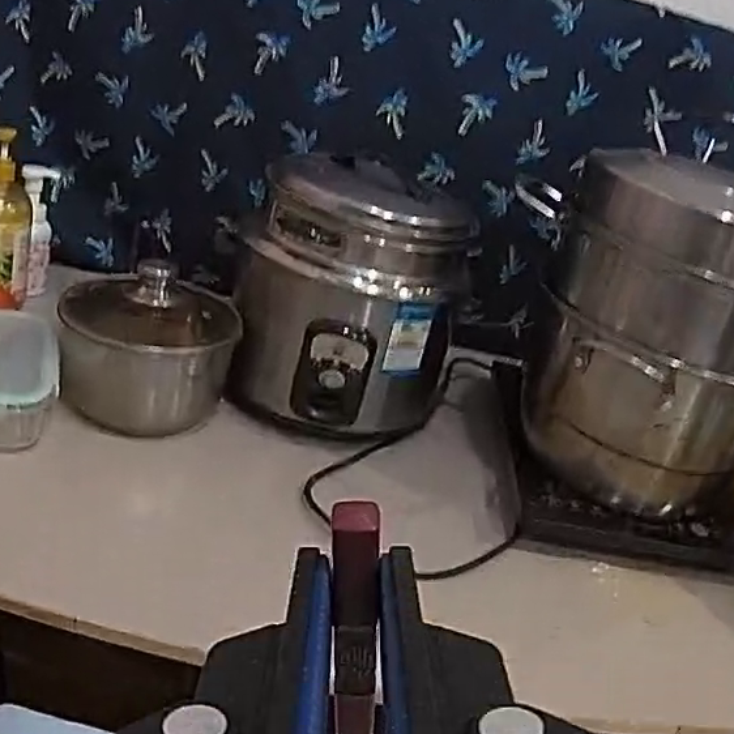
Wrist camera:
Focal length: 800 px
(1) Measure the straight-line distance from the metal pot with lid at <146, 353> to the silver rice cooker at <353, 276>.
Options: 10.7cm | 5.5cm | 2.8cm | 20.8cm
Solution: 20.8cm
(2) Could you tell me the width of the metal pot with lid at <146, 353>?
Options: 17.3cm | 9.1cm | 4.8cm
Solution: 17.3cm
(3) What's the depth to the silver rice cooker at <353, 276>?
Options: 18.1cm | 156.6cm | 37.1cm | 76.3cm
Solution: 76.3cm
